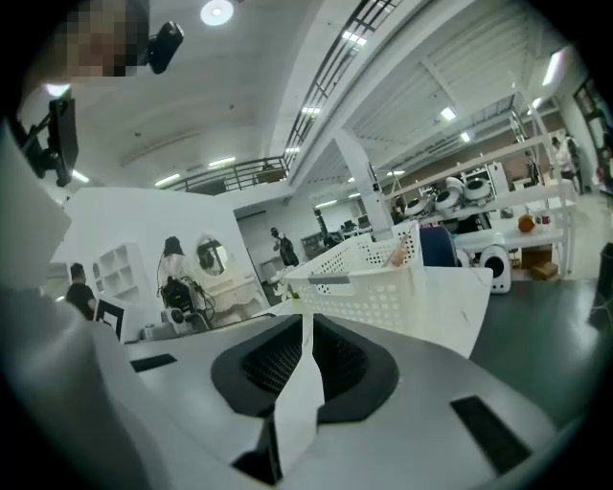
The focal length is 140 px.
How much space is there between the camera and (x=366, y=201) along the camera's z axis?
1.953 metres

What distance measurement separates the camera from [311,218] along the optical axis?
5.172m

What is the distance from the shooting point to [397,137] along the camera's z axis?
2.649m

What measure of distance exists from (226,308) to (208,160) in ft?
14.347

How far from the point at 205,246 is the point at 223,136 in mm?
3830

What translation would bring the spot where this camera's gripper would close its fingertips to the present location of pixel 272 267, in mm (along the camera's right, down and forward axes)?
(-1105, 716, 4534)

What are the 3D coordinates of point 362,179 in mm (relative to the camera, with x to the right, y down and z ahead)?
(791, -914, 1878)

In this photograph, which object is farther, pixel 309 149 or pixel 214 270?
pixel 309 149

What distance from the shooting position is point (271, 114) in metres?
3.347

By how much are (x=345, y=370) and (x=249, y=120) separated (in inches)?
214.36

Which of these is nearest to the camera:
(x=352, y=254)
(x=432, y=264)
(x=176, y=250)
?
(x=352, y=254)

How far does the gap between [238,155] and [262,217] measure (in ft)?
7.101

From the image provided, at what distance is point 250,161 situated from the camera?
3779 millimetres

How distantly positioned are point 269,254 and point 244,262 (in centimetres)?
251.4

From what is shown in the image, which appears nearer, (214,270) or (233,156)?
(214,270)

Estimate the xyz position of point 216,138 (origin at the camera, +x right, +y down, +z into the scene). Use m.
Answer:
(-2.722, -3.223, 3.418)

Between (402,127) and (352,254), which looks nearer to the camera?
(352,254)

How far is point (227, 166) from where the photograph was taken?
3642 millimetres

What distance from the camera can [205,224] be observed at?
6.244 ft

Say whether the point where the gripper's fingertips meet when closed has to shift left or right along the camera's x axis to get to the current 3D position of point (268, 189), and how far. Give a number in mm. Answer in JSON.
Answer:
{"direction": "left", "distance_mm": 1038}

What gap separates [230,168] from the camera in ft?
11.928

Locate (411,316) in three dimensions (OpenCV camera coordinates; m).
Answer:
(0.143, 0.098, 0.160)

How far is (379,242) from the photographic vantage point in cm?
46.9

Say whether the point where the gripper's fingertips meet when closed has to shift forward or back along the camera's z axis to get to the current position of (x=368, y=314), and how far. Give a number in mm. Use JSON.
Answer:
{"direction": "forward", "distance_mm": 95}

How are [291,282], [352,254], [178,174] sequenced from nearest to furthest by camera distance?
[291,282] < [352,254] < [178,174]

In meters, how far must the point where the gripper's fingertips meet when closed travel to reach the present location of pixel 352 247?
0.462

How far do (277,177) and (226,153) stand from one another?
1.809 metres
